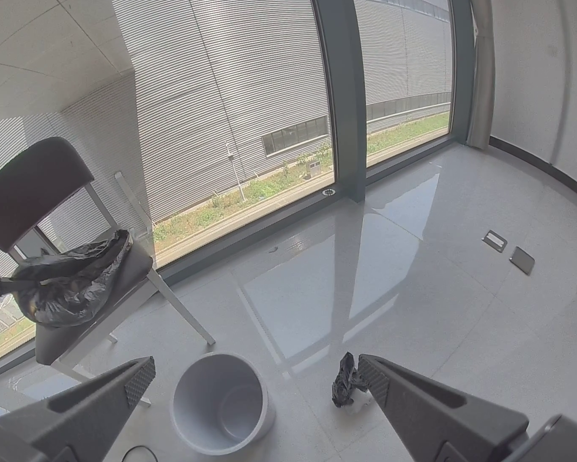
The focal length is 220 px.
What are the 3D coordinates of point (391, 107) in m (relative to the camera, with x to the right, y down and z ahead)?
(0.681, -0.793, 1.271)

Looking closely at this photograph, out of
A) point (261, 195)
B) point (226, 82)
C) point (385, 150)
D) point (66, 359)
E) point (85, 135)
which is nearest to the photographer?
point (66, 359)

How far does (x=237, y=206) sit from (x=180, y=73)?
62.4 cm

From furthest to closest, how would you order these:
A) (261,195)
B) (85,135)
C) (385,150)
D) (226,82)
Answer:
(385,150), (261,195), (226,82), (85,135)

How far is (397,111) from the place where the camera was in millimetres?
1317

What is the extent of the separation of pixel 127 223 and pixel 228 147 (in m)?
0.55

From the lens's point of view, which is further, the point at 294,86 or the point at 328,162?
the point at 328,162

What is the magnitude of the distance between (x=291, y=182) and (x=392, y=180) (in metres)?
0.70

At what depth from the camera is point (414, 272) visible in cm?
82.0

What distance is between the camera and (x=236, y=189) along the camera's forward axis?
991 millimetres

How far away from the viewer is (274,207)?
114.5 cm

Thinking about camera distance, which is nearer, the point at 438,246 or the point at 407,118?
the point at 438,246

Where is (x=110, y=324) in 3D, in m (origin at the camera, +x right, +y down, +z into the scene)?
(-0.401, 0.210, 0.365)

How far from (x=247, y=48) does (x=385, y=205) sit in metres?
1.00

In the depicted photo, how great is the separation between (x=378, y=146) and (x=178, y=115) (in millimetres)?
1203

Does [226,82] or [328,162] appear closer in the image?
[226,82]

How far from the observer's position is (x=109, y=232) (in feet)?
1.89

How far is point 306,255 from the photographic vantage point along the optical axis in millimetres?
976

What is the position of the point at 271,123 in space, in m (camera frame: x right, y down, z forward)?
(-0.065, -0.480, 0.925)

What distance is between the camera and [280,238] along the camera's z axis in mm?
1085

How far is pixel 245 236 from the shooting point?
1034mm

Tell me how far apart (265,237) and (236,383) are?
693mm

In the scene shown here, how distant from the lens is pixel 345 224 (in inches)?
43.35
